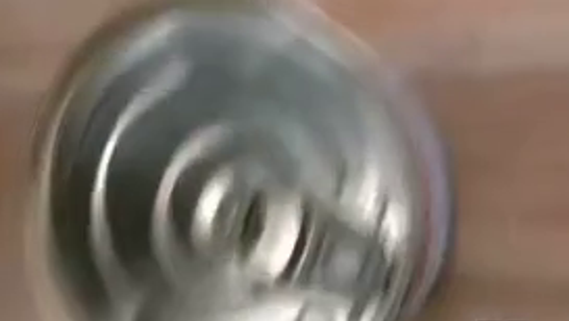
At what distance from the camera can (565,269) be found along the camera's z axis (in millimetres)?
147

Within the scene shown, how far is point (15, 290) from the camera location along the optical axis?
21.8 cm

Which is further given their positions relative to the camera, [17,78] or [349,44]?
[17,78]

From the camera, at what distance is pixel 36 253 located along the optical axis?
216 millimetres

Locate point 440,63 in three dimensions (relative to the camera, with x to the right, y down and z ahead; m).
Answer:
(0.038, -0.024, 0.164)

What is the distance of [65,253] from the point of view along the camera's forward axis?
0.152 m

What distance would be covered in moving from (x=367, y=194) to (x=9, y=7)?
137mm

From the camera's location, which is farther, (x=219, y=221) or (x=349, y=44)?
(x=349, y=44)

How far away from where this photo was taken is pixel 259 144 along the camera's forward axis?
138mm

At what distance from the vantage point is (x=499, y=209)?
155 millimetres

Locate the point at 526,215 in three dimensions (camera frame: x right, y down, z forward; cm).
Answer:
(5.7, 1.3, 15.2)

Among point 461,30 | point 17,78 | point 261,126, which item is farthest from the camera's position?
point 17,78

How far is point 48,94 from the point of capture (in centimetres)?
21.5

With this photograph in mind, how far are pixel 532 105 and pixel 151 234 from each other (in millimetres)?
89

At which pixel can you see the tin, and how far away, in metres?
(242, 213), 0.138 metres

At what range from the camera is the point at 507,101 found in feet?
0.511

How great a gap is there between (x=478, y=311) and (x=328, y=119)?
0.203 ft
